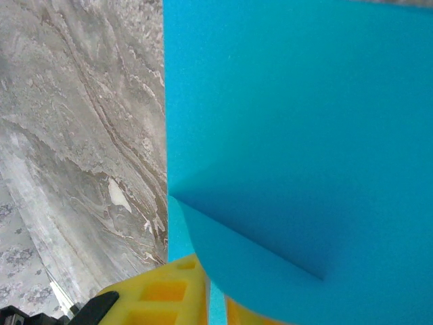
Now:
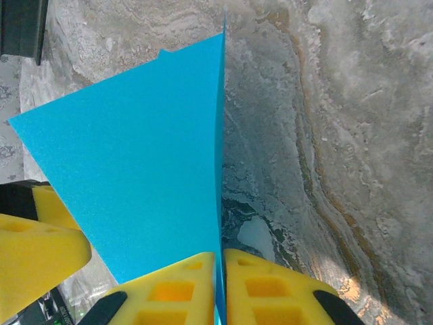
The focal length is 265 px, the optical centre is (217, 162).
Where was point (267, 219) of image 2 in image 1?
[113, 177]
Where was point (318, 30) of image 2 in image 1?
[62, 15]
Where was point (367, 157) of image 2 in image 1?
[117, 98]
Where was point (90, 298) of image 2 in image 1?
hidden
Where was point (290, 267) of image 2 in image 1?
[137, 208]
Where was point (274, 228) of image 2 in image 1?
[118, 182]
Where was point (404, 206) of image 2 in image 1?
[144, 125]
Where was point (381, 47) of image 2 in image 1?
[84, 11]
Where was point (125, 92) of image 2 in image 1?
out of view
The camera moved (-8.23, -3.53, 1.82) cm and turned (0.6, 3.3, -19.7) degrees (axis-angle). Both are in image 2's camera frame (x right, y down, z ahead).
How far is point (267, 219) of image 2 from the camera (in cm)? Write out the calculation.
In image 1: (113, 177)
Lens distortion: small
Corrected for the turn = (113, 177) rotated by (-0.6, -3.3, 19.7) degrees = (96, 141)
Shift in x = 96 - 267 = -171 px
Pixels from centre = 96 - 217 = -121 px
Depth = (focal length · move right - pixels from centre · move ahead) / shift = (265 · (-8.23) - (-121) · 1.82) / (-171) = (-2180.95 - (-220.22)) / (-171) = -1960.73 / (-171) = 11.5 cm
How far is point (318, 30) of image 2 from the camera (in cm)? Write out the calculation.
In image 1: (62, 15)
Lens distortion: small
Corrected for the turn = (62, 15) rotated by (-0.6, -3.3, 19.7) degrees = (103, -33)
Shift in x = 103 - 318 = -215 px
Pixels from centre = 103 - 217 = -114 px
Depth = (focal length · move right - pixels from centre · move ahead) / shift = (265 · (-8.23) - (-114) · 1.82) / (-215) = (-2180.95 - (-207.48)) / (-215) = -1973.47 / (-215) = 9.2 cm
